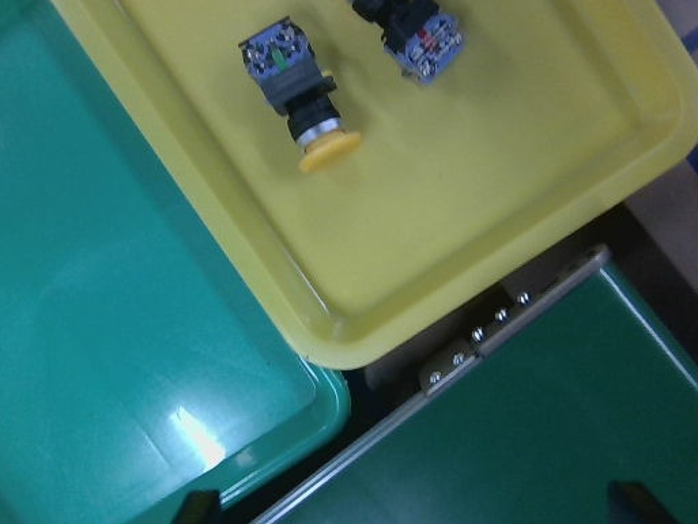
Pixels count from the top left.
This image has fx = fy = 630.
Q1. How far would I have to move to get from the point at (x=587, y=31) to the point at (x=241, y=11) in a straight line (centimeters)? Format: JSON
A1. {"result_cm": 19.5}

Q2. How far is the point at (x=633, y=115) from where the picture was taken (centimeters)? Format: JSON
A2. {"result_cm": 35.2}

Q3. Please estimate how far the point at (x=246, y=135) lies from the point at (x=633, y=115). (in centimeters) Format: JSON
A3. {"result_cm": 22.0}

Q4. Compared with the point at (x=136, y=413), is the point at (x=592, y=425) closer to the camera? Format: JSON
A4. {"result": true}

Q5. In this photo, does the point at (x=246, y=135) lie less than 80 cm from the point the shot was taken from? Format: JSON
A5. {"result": true}

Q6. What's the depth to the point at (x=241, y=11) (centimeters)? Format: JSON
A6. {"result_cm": 36.6}

